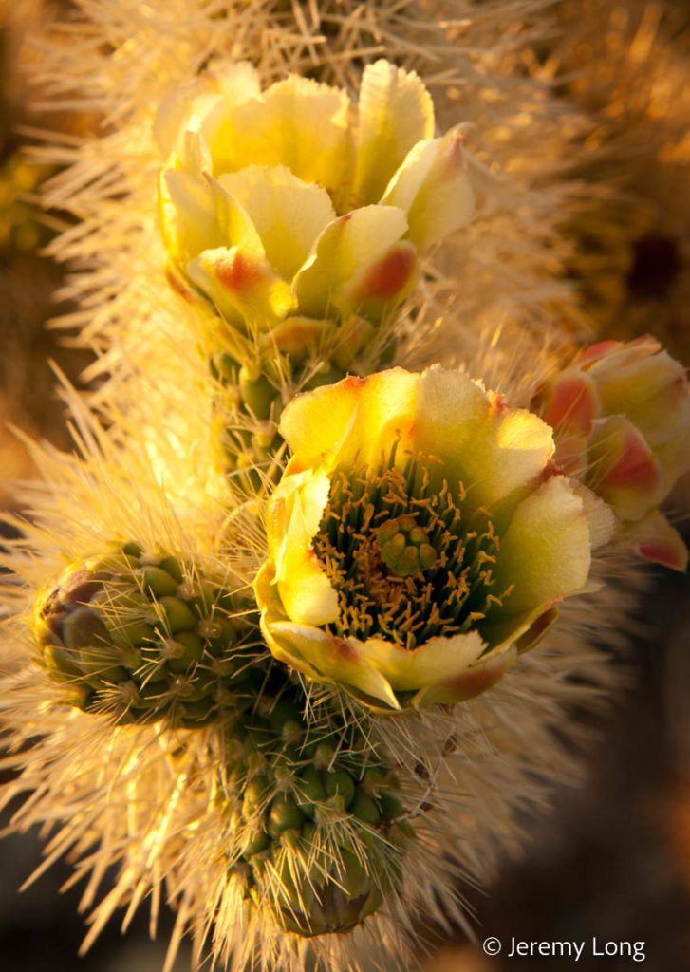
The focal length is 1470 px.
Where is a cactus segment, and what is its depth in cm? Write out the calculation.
Location: (310, 815)
Edges: (270, 680), (351, 928)
Apparent span = √((351 - 270)² + (928 - 680)²) = 261 px
True span ≈ 3.3 cm
Distance = focal length · true span / apparent span = 1470 · 3.3 / 261 = 18.6 cm
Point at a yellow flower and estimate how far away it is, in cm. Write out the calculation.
Location: (415, 538)
Edges: (363, 699), (468, 378)
Apparent span = √((468 - 363)² + (699 - 378)²) = 338 px
True span ≈ 3.9 cm
Distance = focal length · true span / apparent span = 1470 · 3.9 / 338 = 17.0 cm
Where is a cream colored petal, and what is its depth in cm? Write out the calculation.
Location: (299, 551)
Edges: (293, 476), (307, 623)
Apparent span = √((307 - 293)² + (623 - 476)²) = 148 px
True span ≈ 1.6 cm
Distance = focal length · true span / apparent span = 1470 · 1.6 / 148 = 15.9 cm
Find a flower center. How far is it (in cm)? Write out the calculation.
Location: (405, 554)
Edges: (333, 475), (470, 628)
Apparent span = √((470 - 333)² + (628 - 475)²) = 205 px
True span ≈ 2.5 cm
Distance = focal length · true span / apparent span = 1470 · 2.5 / 205 = 17.9 cm
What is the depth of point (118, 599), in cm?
18.1
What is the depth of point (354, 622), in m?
0.170
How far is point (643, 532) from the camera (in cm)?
20.1
